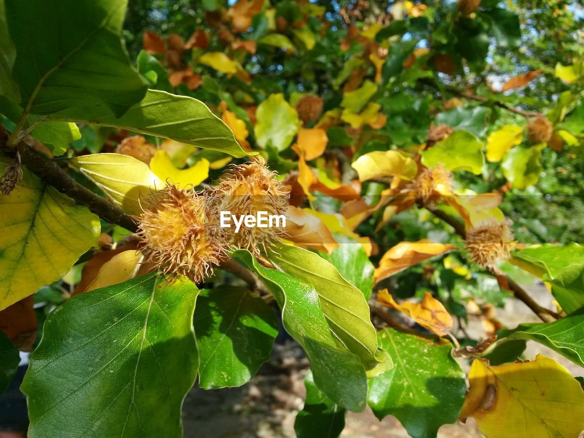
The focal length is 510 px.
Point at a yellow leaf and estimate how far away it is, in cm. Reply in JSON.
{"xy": [119, 178], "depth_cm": 18.3}
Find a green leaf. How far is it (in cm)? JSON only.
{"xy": [165, 121], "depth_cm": 14.6}
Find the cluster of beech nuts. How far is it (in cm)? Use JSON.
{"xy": [198, 221], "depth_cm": 17.2}
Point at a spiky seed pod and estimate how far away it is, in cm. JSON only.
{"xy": [181, 233], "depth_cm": 16.8}
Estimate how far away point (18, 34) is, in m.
0.123
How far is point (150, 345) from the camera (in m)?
0.146
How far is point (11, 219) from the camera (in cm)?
16.3
